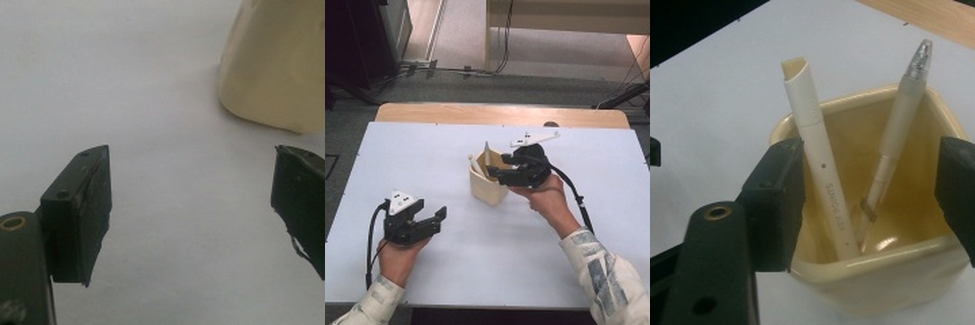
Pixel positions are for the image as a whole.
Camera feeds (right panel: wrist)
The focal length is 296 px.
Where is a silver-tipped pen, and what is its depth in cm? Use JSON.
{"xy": [898, 127], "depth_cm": 13.9}
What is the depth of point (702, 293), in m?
0.050
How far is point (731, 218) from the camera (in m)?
0.070
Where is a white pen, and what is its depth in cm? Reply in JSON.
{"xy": [817, 156], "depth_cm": 13.6}
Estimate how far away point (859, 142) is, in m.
0.162
